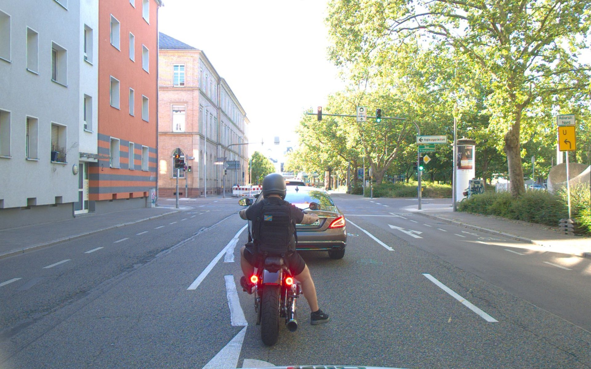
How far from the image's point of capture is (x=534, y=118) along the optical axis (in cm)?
2431

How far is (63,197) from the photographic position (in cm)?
1837

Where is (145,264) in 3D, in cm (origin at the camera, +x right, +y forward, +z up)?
(-300, 962, -153)

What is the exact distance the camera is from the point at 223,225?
18394 millimetres

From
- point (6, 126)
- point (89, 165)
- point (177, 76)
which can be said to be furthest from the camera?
point (177, 76)

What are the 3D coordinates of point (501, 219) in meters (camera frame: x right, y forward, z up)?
(8.24, 20.36, -1.49)

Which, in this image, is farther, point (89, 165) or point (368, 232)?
point (89, 165)

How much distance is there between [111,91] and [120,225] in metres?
8.11

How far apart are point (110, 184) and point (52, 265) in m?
14.1

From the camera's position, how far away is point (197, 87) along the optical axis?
48.2 metres

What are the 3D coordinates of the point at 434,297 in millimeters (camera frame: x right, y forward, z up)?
(1838, 6789, -1517)

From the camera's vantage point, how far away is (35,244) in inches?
490

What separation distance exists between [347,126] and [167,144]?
22557mm

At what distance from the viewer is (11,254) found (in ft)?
35.7

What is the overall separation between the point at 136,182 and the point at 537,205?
19.7 m

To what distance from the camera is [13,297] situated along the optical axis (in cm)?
685

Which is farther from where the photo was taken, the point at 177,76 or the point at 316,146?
the point at 316,146

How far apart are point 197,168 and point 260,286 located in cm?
4391

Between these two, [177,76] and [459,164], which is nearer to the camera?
[459,164]

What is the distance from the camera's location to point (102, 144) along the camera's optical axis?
2210cm

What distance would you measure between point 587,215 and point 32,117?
17.6 metres

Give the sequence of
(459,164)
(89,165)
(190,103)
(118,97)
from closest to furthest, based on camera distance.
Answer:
(89,165) → (118,97) → (459,164) → (190,103)

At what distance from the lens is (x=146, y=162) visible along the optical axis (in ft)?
96.6
